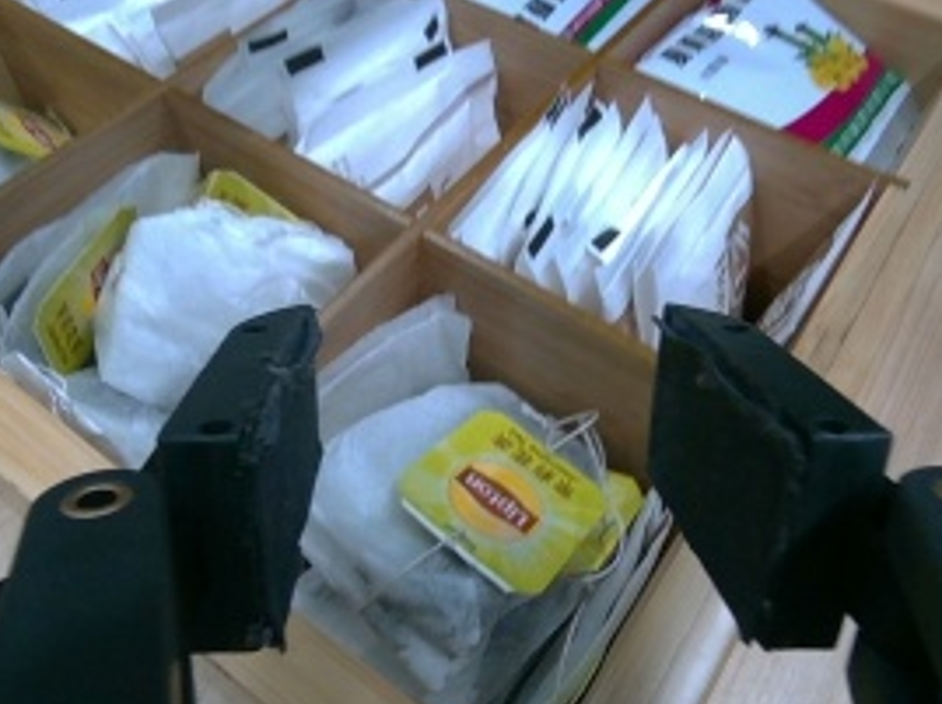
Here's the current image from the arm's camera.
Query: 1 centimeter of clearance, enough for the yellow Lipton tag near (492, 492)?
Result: nope
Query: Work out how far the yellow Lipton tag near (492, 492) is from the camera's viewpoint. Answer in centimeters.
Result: 12.4 centimeters
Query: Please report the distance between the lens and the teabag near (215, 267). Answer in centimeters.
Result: 14.2 centimeters
